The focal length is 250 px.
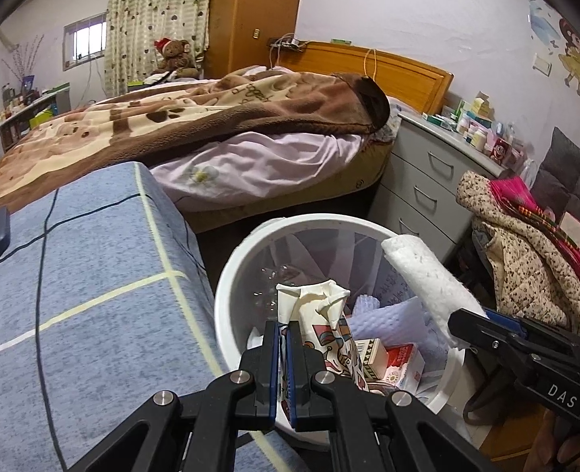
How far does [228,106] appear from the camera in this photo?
88.2 centimetres

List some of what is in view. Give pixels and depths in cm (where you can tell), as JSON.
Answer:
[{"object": "crumpled paper cup", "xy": [319, 316], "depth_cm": 11.4}, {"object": "white paper-towel roll", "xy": [424, 279], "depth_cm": 15.3}, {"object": "brown blanket", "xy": [207, 114]}, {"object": "blue cloth table", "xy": [78, 287], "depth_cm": 17.4}, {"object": "white round trash bin", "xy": [231, 271], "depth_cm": 21.3}]

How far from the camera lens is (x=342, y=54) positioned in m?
1.237

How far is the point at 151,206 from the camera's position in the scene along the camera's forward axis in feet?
0.931

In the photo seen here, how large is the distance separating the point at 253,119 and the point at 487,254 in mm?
670

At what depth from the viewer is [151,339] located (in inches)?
6.24

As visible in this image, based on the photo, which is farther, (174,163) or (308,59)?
(308,59)

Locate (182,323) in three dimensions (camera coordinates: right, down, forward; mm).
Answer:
(-86, 68, 173)

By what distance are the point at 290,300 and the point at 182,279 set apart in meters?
0.141

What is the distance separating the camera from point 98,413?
0.336 ft

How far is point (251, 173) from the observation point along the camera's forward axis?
583 millimetres

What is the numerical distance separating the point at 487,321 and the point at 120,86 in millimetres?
2811

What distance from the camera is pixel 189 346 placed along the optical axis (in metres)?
0.160

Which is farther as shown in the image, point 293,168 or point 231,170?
point 293,168

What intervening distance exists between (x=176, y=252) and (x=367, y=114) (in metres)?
0.780

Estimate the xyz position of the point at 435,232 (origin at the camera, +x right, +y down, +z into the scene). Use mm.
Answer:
(514, -25, 770)

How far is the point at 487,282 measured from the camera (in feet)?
1.499
